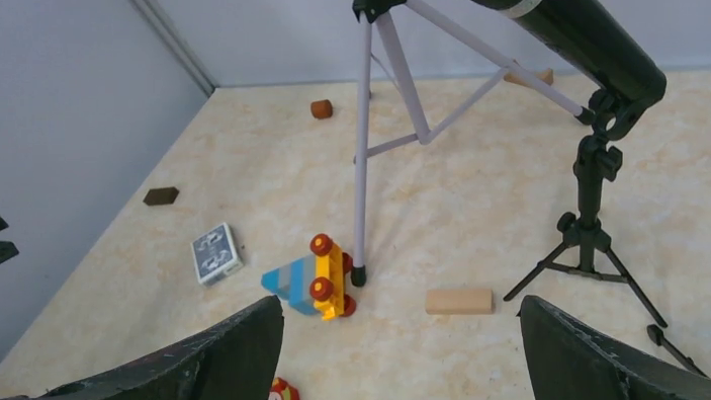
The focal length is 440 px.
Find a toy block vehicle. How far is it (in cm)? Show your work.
Location: (306, 282)
Endpoints: (295, 260), (351, 313)
Apparent span = sqrt((351 - 295)**2 + (313 - 260)**2) = 77 px
Physical span ~ 9.9 cm
Distance = focal length * physical span / apparent span = 440 * 9.9 / 77 = 56.6 cm
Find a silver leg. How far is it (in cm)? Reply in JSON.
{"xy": [357, 276], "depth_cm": 54.4}
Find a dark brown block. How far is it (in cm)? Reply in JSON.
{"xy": [161, 195], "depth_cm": 77.6}
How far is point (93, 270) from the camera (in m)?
0.736
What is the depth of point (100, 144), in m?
0.818
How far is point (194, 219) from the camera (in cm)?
73.2
